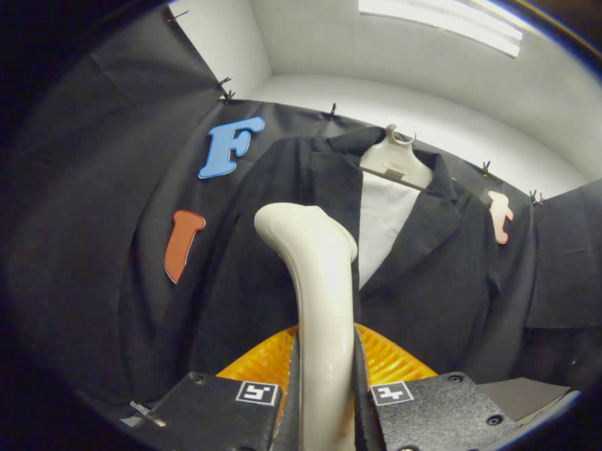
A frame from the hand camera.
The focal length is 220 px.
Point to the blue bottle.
blue bottle not found
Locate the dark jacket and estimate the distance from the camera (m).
(x=434, y=287), 0.213 m
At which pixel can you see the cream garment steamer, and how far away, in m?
(x=317, y=309), 0.110 m
